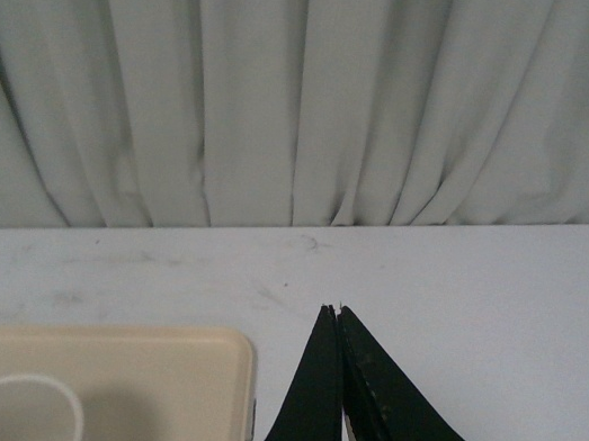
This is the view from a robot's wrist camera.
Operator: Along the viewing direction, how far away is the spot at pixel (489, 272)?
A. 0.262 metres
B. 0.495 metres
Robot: B
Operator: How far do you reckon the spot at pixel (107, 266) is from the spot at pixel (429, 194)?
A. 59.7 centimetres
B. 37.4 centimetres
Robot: B
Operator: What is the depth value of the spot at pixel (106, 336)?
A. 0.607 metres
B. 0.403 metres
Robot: B
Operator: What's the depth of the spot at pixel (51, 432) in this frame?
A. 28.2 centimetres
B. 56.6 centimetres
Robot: A
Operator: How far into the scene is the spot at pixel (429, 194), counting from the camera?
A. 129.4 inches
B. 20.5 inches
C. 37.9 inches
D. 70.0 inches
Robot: B
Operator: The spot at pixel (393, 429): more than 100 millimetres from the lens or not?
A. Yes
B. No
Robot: B
